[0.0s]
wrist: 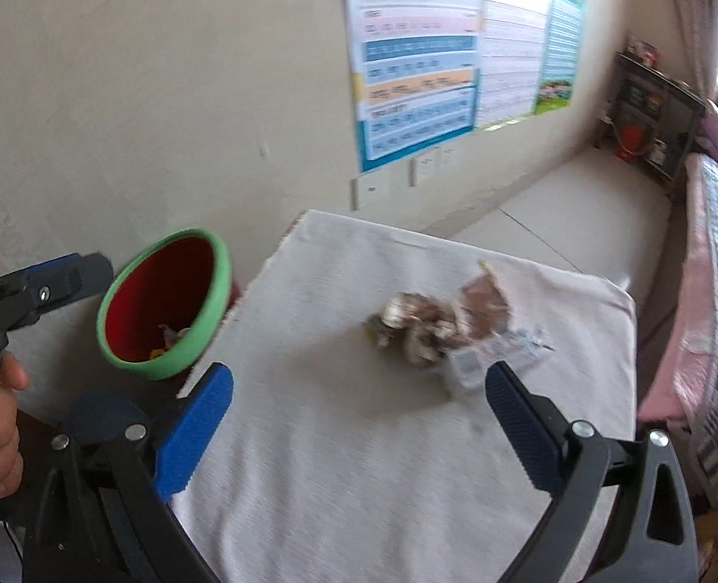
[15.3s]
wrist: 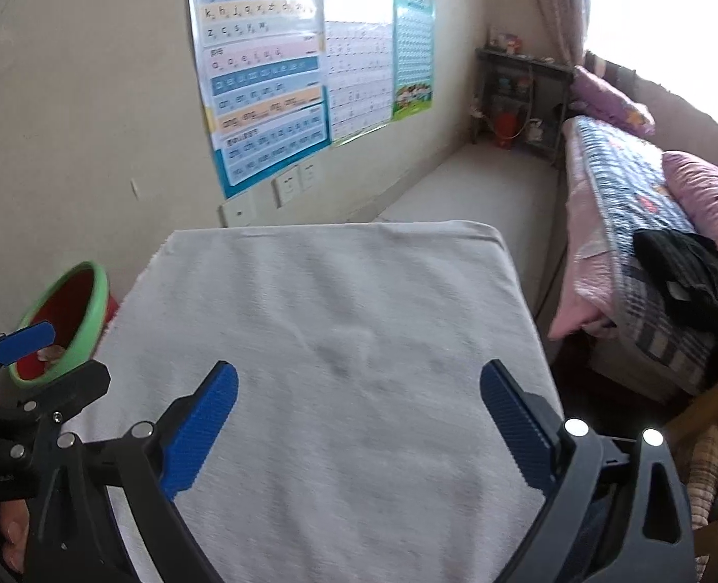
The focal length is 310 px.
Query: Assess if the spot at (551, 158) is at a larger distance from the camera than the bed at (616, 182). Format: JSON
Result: {"value": true}
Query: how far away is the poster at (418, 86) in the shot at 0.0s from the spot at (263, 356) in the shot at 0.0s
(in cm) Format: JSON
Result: {"value_cm": 60.0}
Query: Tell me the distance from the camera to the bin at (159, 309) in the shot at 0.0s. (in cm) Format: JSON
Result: {"value_cm": 48.7}
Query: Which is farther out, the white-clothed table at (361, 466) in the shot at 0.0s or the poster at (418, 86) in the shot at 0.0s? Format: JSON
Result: {"value": "poster"}
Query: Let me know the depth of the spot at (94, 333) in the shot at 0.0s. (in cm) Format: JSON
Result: {"value_cm": 45.7}
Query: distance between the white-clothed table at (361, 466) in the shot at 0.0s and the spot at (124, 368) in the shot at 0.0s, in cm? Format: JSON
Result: {"value_cm": 31.0}
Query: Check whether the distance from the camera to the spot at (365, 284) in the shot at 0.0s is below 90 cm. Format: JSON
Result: {"value": true}
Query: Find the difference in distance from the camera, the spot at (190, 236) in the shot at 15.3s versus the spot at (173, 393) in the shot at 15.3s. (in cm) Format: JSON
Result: {"value_cm": 18.9}
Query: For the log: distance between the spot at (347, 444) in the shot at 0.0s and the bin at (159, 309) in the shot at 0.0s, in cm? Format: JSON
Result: {"value_cm": 42.4}
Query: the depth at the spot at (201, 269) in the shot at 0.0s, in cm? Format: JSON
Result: {"value_cm": 48.1}
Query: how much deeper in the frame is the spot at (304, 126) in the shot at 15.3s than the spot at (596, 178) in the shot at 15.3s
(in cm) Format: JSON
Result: {"value_cm": 18.8}
